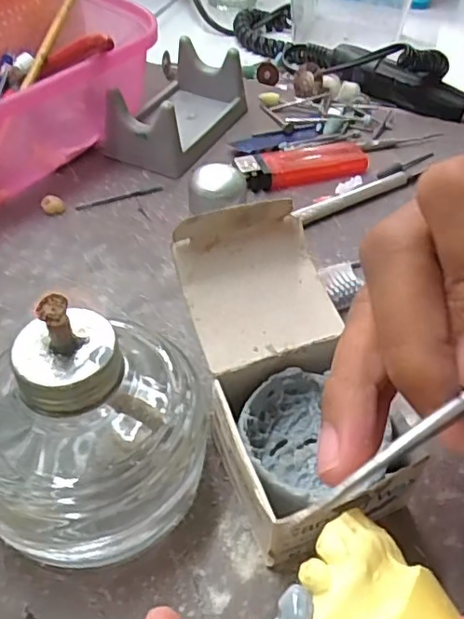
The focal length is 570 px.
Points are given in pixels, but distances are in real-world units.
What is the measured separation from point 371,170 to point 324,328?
16.5 centimetres

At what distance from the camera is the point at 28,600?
0.606 feet

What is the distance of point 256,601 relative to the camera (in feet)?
0.60

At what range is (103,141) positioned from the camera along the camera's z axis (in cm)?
34.4

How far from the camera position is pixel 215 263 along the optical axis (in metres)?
0.21

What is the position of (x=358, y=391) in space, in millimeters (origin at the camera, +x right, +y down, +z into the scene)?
(31, 20, 138)

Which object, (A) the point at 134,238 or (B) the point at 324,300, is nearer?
(B) the point at 324,300

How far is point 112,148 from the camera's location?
0.34 meters

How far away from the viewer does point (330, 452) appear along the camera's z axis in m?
0.13

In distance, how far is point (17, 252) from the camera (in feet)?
0.95

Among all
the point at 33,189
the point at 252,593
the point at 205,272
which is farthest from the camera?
the point at 33,189

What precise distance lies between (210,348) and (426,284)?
9.1 cm

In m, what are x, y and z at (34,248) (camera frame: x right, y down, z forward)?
(-0.099, -0.031, 0.293)

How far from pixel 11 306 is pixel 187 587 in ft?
0.48

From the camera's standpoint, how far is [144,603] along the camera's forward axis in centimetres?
18.4

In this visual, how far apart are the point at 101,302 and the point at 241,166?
117 mm

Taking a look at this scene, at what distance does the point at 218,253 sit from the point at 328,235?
0.11 metres

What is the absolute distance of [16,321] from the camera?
25.9 centimetres

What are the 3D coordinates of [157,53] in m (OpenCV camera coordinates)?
(-0.066, -0.230, 0.506)

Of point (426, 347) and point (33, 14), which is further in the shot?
point (33, 14)

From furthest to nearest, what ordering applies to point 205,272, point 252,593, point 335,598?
point 205,272 > point 252,593 > point 335,598

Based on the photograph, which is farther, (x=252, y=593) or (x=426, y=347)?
(x=252, y=593)

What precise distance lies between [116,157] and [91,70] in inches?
2.22
